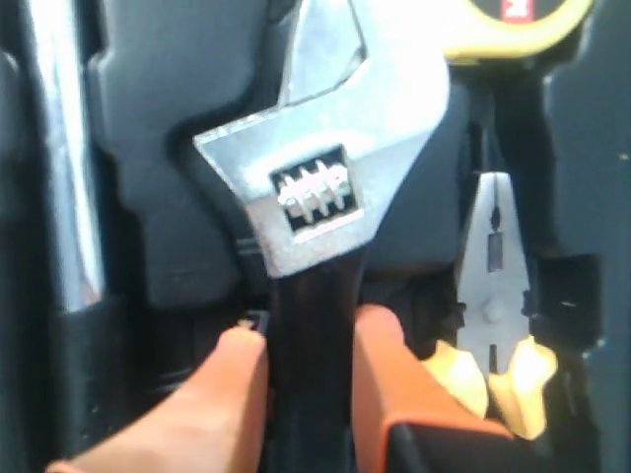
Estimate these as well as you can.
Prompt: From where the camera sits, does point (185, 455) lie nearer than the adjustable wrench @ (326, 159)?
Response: Yes.

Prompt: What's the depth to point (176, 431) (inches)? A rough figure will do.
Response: About 3 in.

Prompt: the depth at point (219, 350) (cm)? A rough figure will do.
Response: 9 cm or so.

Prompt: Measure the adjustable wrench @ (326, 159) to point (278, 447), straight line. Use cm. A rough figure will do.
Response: Approximately 7 cm.

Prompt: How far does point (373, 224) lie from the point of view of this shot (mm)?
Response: About 101 mm.

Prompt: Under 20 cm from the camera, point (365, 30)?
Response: Yes.

